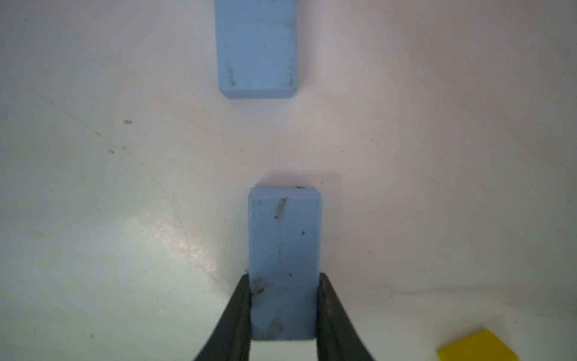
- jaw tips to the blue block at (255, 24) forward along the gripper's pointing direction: 0.9 inches.
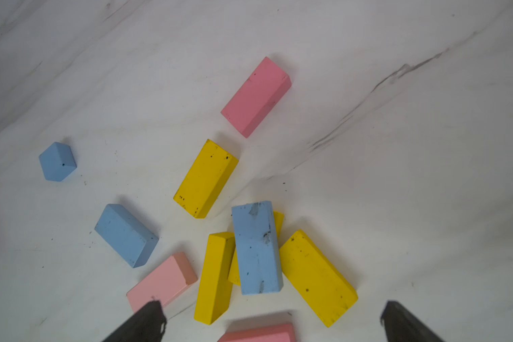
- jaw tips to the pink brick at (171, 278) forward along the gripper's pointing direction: 3.2 inches.
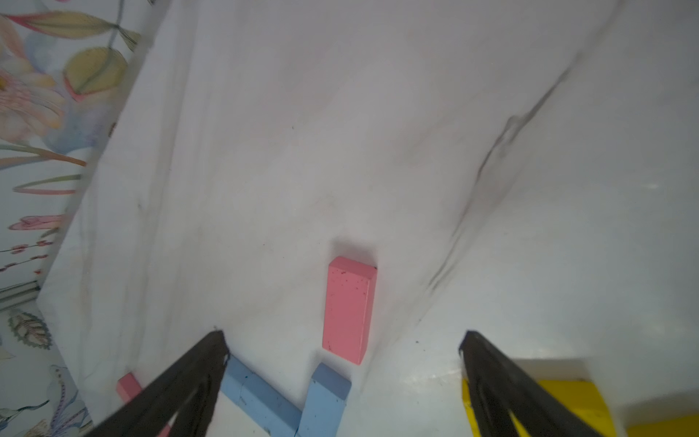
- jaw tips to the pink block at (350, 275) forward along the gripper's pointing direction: 2.2 inches.
